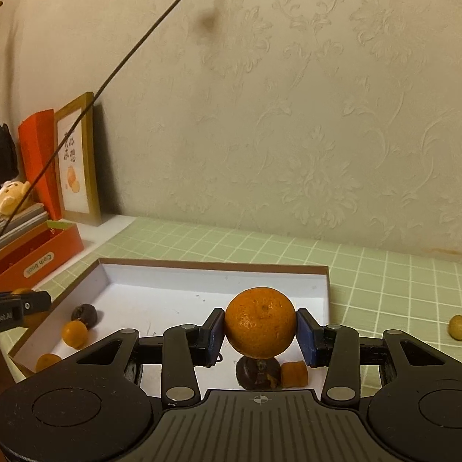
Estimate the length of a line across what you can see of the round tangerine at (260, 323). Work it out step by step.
True size ~ 3.6 cm
Opposite edges: (260, 287), (260, 359)
Apparent size = 359 - 287 = 72 px
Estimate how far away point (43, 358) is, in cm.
20.1
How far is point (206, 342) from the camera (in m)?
0.098
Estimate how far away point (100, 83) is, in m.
0.503
